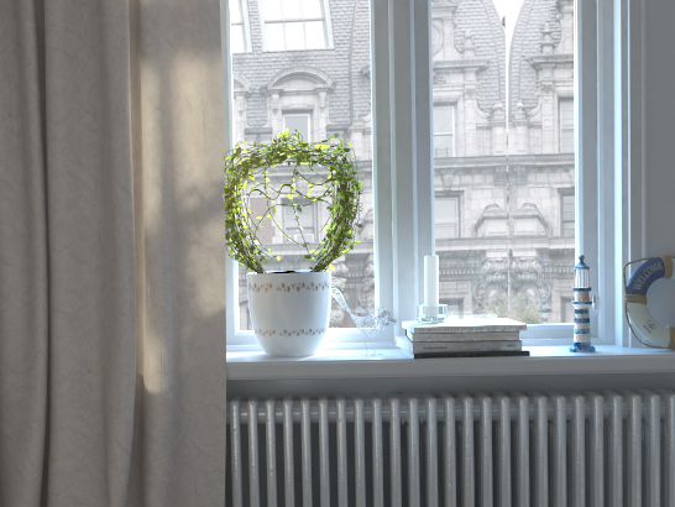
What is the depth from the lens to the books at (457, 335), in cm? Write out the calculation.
Edge pixels: (406, 334), (520, 332)
True size across the line of sight: about 28.1 cm
Apparent size = sqrt((520 - 406)^2 + (334 - 332)^2) = 114 px
Focal length: about 1100 px
Distance = focal length * true size / apparent size = 1100 * 28.1 / 114 = 271.1 cm
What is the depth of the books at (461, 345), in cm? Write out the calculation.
Edge pixels: (400, 347), (522, 349)
True size across the line of sight: about 30.1 cm
Apparent size = sqrt((522 - 400)^2 + (349 - 347)^2) = 122 px
Distance = focal length * true size / apparent size = 1100 * 30.1 / 122 = 271.4 cm
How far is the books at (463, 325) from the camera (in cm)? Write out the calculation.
Edge pixels: (402, 327), (526, 326)
True size across the line of sight: about 30.7 cm
Apparent size = sqrt((526 - 402)^2 + (327 - 326)^2) = 124 px
Distance = focal length * true size / apparent size = 1100 * 30.7 / 124 = 272.3 cm
